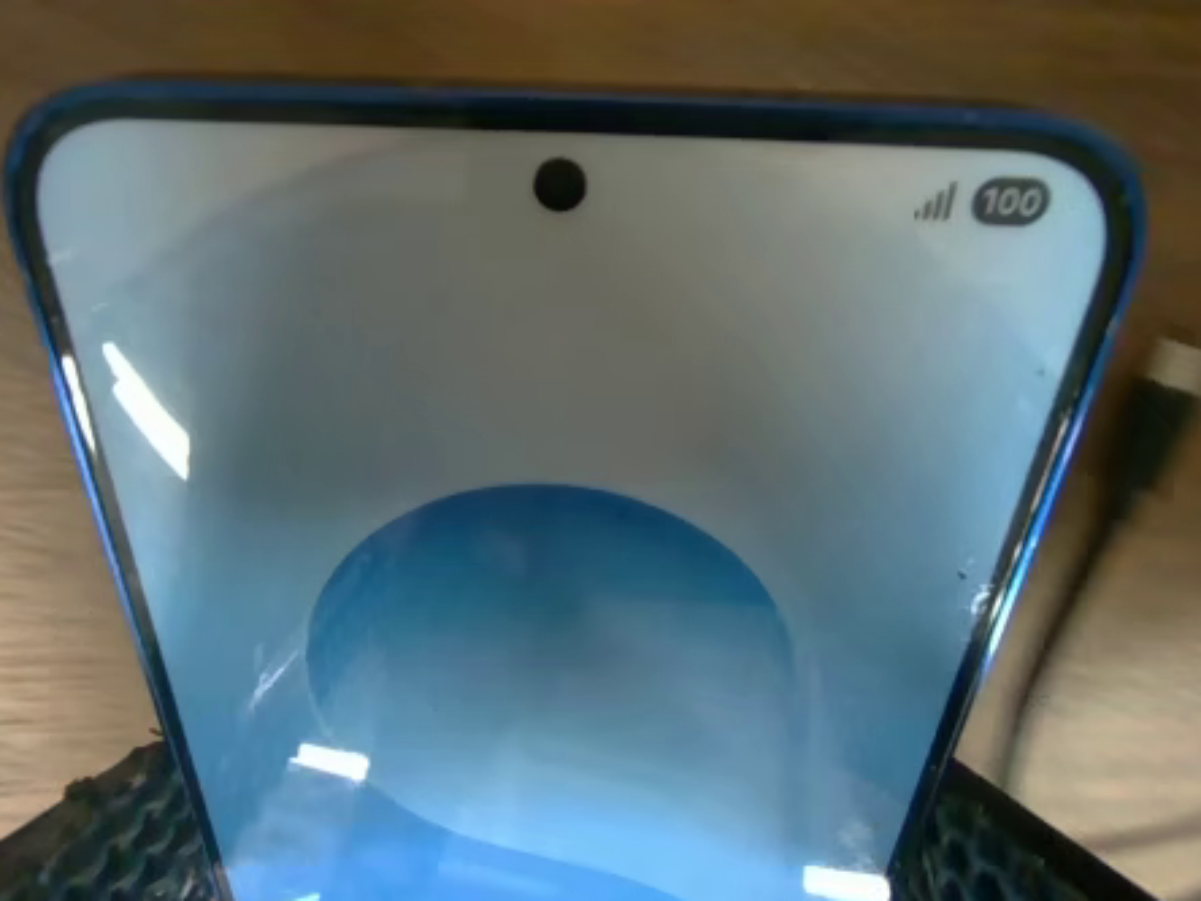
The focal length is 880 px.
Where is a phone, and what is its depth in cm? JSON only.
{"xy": [577, 382], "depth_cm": 6.4}
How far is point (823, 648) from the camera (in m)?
0.075
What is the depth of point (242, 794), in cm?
8.8
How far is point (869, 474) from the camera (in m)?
0.066
